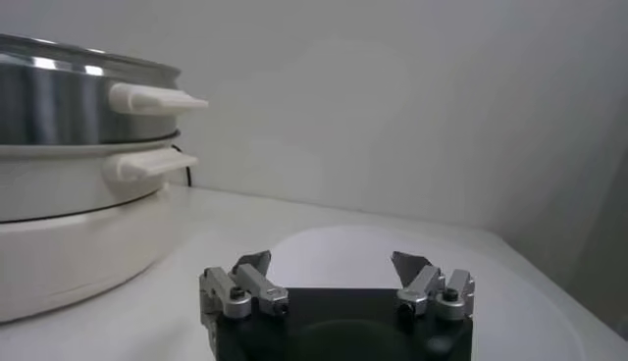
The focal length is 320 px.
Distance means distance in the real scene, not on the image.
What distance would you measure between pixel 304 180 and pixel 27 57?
0.481 metres

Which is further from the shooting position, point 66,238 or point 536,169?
point 536,169

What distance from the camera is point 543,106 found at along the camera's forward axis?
58.7cm

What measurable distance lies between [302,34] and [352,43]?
95 millimetres

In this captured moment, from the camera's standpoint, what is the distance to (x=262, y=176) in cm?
66.6

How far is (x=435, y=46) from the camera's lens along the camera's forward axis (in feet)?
1.897

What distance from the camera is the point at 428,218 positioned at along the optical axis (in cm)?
65.8

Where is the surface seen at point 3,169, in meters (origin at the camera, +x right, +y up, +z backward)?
(-0.223, 0.009, -0.227)

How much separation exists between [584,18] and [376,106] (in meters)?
0.376

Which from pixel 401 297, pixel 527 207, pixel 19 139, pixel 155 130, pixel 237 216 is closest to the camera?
pixel 401 297

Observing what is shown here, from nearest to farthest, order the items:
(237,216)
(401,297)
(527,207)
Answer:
(401,297) → (237,216) → (527,207)

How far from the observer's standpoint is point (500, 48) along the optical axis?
0.569 meters

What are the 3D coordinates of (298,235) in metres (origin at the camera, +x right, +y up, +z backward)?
(-0.026, -0.074, -0.443)

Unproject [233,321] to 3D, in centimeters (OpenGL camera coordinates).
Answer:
(-3.6, -6.0, -13.8)

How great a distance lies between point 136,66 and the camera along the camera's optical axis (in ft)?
0.935

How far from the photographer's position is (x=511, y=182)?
62.6 centimetres

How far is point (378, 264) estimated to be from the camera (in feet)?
1.420

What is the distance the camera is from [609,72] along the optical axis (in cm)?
56.3

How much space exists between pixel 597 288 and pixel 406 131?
0.522 m

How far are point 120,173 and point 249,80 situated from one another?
0.405 meters

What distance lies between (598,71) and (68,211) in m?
0.794

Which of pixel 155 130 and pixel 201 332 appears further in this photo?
pixel 155 130

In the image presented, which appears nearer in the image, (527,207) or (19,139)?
(19,139)
